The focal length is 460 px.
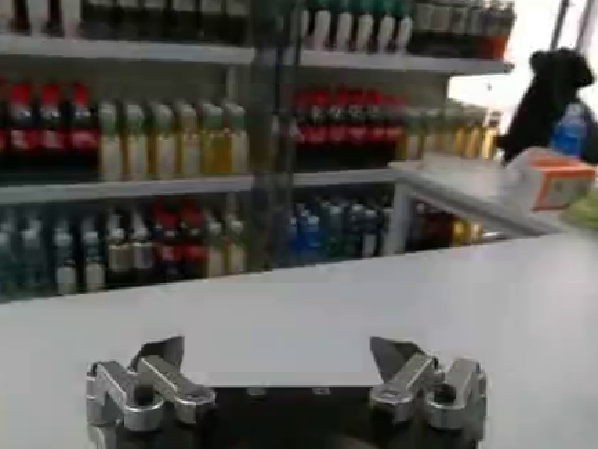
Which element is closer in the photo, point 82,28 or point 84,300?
point 84,300

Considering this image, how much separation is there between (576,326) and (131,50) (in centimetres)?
109.5

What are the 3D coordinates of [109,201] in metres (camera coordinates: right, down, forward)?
(-0.618, -0.076, 1.431)

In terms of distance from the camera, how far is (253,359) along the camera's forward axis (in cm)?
43.0

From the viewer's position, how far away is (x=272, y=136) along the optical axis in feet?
4.140

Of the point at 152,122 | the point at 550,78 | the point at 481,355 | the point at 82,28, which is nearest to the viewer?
the point at 481,355

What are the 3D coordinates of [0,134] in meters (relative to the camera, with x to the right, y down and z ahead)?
(-0.736, -0.222, 1.054)

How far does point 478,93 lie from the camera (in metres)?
1.933

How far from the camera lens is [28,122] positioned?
1.077m

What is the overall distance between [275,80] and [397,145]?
57.1cm

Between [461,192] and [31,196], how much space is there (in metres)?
1.076

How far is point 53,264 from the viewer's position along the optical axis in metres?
1.215

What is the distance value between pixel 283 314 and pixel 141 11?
996 mm

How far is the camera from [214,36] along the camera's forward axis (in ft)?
4.171

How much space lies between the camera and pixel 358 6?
55.44 inches

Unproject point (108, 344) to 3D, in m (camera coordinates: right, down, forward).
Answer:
(-0.187, 0.118, 0.427)

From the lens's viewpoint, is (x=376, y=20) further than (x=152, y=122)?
Yes

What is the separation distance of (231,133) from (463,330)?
0.972 metres

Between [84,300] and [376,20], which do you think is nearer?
[84,300]

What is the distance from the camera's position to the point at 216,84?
1595mm

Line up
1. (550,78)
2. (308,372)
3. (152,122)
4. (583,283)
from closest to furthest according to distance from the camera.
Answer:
(308,372) < (583,283) < (152,122) < (550,78)

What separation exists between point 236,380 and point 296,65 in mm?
973

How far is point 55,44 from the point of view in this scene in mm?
1053
